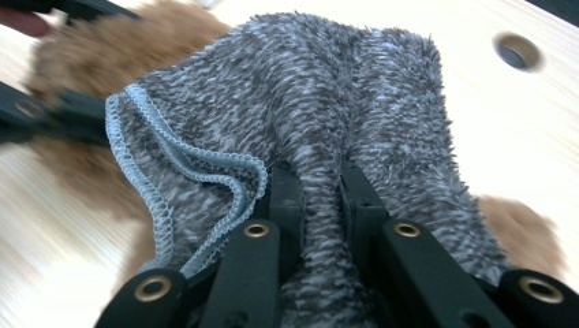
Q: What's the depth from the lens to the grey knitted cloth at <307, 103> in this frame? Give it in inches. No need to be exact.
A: 4 inches.
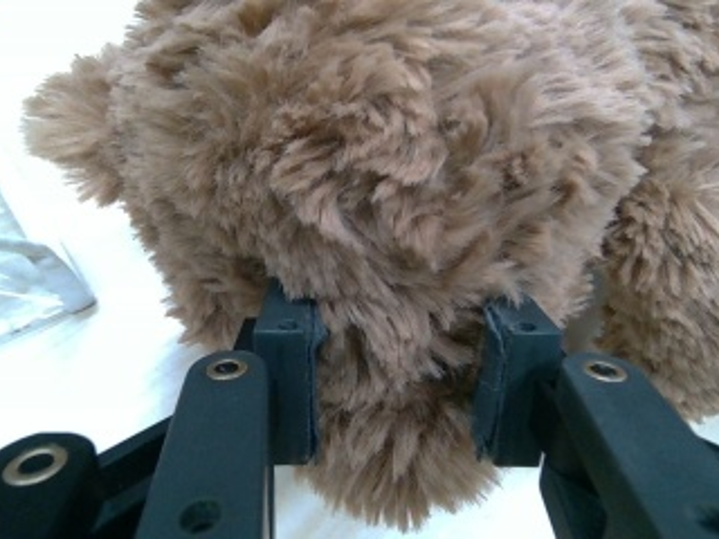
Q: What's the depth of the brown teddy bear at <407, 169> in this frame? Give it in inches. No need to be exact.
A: 3 inches.
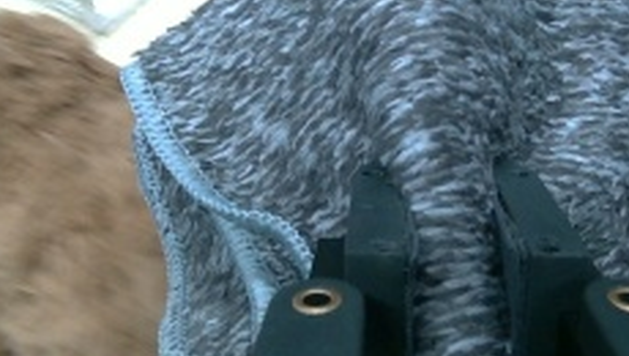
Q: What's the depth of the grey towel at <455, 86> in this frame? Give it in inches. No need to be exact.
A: 4 inches.
